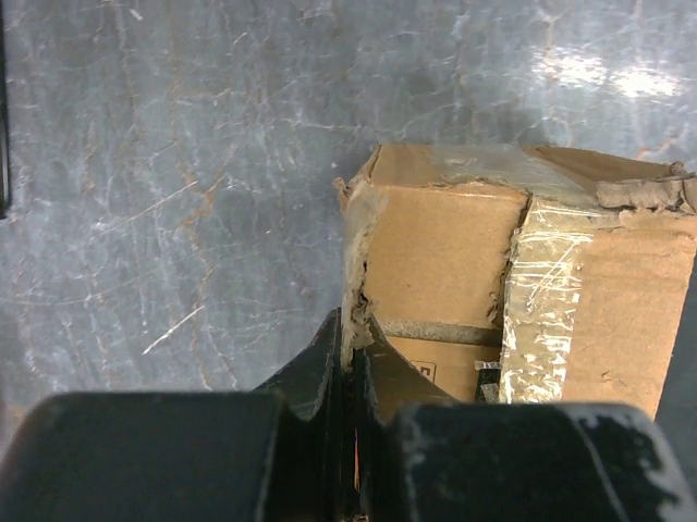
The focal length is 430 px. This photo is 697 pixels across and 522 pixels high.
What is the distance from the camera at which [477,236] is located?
0.439 ft

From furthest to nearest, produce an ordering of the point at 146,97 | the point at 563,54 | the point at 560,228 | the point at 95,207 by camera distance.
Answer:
the point at 95,207
the point at 146,97
the point at 563,54
the point at 560,228

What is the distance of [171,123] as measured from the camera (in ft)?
0.890

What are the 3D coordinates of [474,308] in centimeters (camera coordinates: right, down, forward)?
(4.0, 1.5, 14.2)

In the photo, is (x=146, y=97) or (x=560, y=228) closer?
(x=560, y=228)

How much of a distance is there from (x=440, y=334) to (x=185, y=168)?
21.2cm

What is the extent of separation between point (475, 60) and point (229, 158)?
0.162 metres

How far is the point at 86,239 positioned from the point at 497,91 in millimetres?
291

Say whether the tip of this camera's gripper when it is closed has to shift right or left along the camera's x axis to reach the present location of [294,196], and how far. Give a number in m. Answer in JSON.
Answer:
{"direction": "left", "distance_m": 0.038}

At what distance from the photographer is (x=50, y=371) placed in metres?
0.337

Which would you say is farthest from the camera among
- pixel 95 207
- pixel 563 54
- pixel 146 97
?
pixel 95 207

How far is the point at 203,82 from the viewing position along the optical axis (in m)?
0.262

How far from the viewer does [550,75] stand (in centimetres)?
24.5

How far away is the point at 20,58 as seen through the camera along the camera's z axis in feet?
0.875

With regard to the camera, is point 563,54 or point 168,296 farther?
point 168,296

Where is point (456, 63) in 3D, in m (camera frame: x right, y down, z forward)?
(0.059, -0.116, 0.247)

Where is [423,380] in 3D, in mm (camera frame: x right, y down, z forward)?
(14, 24, 86)

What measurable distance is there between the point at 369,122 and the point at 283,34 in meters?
0.072

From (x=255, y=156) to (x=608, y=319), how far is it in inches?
8.55

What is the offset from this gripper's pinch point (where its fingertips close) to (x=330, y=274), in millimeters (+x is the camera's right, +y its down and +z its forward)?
(-15, -10, 144)

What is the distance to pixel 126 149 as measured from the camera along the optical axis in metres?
0.278

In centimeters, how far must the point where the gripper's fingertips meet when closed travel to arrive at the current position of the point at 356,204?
3.9

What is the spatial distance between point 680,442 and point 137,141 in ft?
1.416

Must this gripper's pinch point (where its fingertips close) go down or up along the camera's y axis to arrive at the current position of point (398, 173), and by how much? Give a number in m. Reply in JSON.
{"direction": "up", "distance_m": 0.050}

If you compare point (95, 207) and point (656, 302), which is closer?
point (656, 302)

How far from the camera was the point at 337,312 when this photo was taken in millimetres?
141

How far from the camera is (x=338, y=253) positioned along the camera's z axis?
0.288 m
